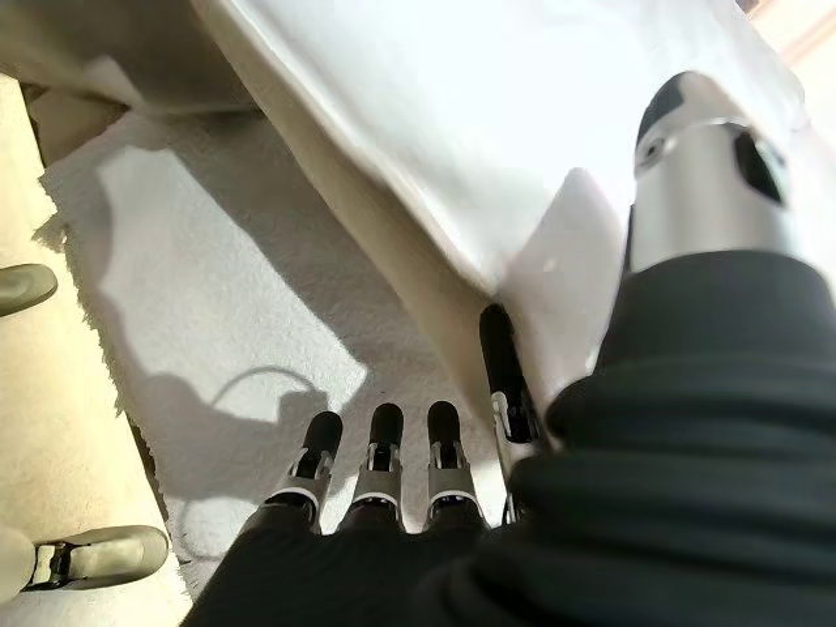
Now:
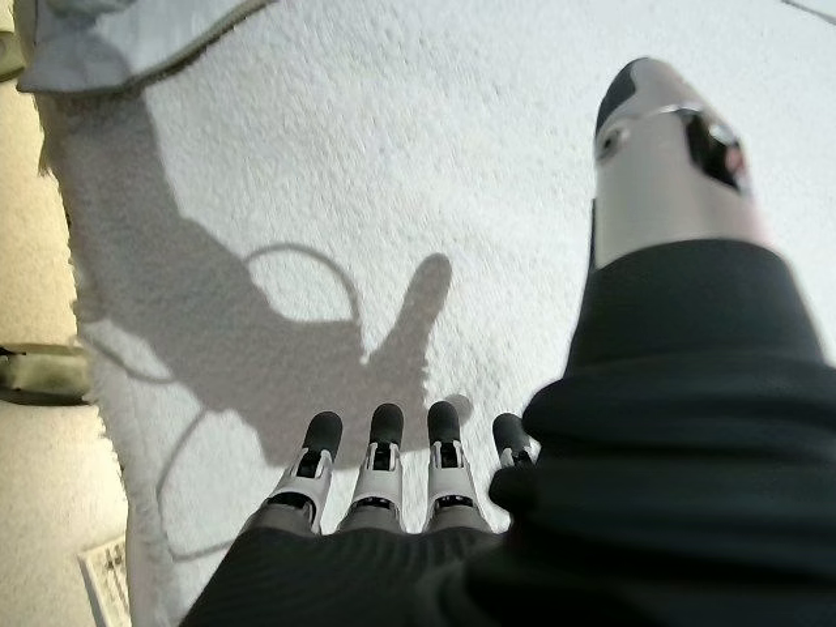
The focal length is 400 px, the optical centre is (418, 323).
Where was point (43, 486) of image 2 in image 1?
out of view
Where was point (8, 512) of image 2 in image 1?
out of view
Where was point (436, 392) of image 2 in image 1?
hidden
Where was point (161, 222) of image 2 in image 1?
[237, 447]
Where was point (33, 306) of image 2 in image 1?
[84, 497]
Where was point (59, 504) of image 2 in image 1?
out of view
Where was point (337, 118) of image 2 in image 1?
[352, 362]
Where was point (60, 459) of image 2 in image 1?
out of view
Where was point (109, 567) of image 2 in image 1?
out of view
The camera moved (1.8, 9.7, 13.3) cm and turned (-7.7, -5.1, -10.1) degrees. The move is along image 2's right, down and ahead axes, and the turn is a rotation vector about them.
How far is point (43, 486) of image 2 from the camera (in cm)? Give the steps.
Same point in image 1: out of view, so can't triangulate
Depth ≈ 41.2 cm
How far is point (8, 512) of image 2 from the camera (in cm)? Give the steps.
Same point in image 1: out of view, so can't triangulate
Depth ≈ 39.8 cm
